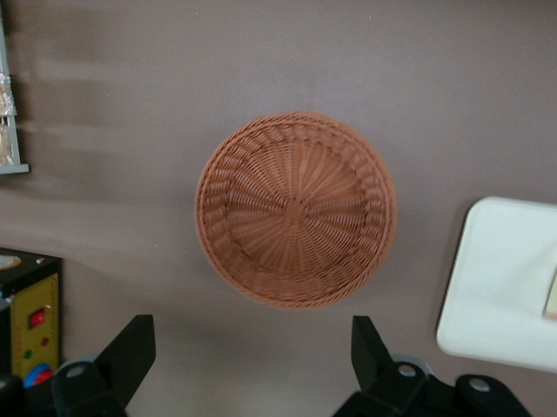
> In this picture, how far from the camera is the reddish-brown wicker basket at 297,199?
21.0 inches.
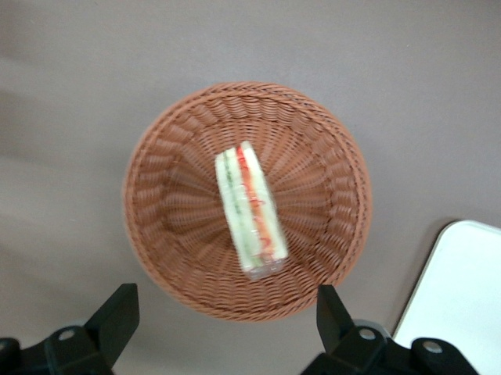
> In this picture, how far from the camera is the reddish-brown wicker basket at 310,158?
15.3 inches.
